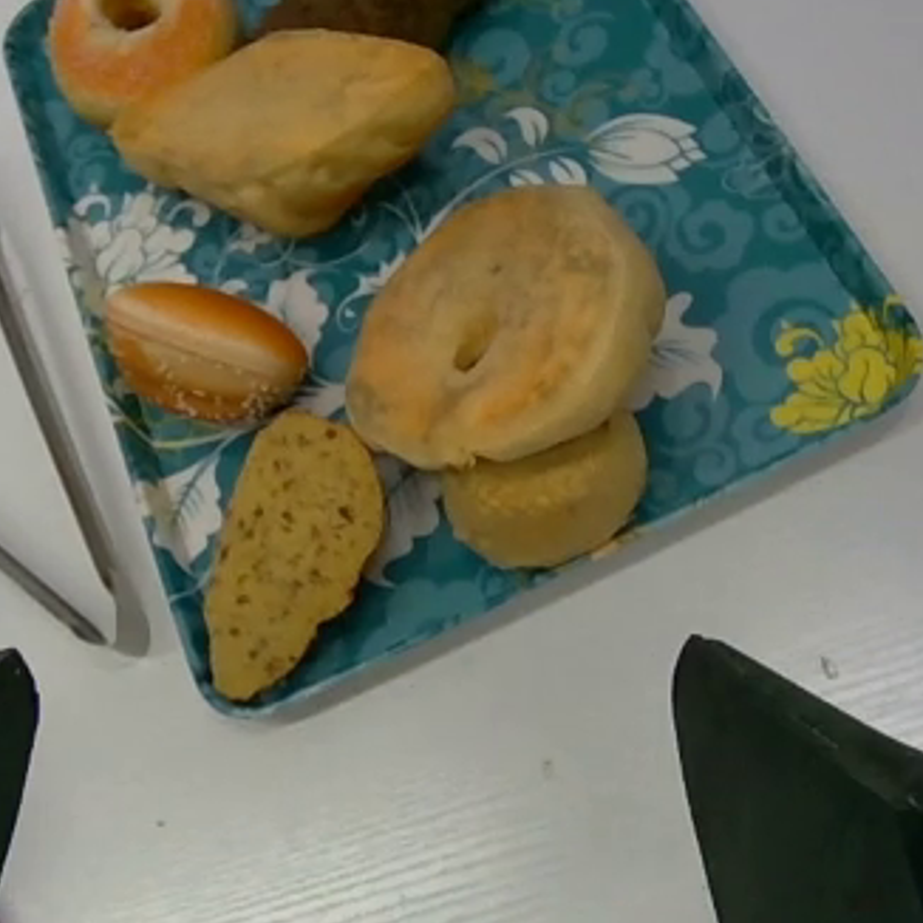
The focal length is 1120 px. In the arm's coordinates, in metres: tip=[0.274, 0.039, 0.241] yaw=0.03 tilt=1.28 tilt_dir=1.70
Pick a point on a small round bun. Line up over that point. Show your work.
Small round bun: pixel (199, 352)
Where the gripper would land: (615, 847)
Error right in the image ≈ -0.118 m
Error up in the image ≈ 0.164 m
Image right, in the arm's axes = (cos(yaw), sin(yaw)) = (cos(0.03), sin(0.03)) = (1.000, 0.030)
Image up, in the arm's axes = (-sin(yaw), cos(yaw)) = (-0.030, 1.000)
Move = error right · image right + error up · image up = -0.118 · (1.000, 0.030) + 0.164 · (-0.030, 1.000) = (-0.123, 0.160) m
New position = tip + move = (0.274, 0.039) + (-0.123, 0.160) = (0.151, 0.199) m
Length of the move = √((-0.123)² + 0.160²) = 0.202 m
Lined up before moving (within 0.02 m)? 0.202 ≥ 0.02, so no
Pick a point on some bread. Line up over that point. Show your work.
Bread: pixel (281, 131)
Where the gripper would land: (615, 847)
Error right in the image ≈ -0.086 m
Error up in the image ≈ 0.244 m
Image right, in the arm's axes = (cos(yaw), sin(yaw)) = (cos(0.03), sin(0.03)) = (1.000, 0.030)
Image up, in the arm's axes = (-sin(yaw), cos(yaw)) = (-0.030, 1.000)
Move = error right · image right + error up · image up = -0.086 · (1.000, 0.030) + 0.244 · (-0.030, 1.000) = (-0.093, 0.241) m
New position = tip + move = (0.274, 0.039) + (-0.093, 0.241) = (0.181, 0.280) m
Length of the move = √((-0.093)² + 0.241²) = 0.258 m
Lined up before moving (within 0.02 m)? 0.258 ≥ 0.02, so no
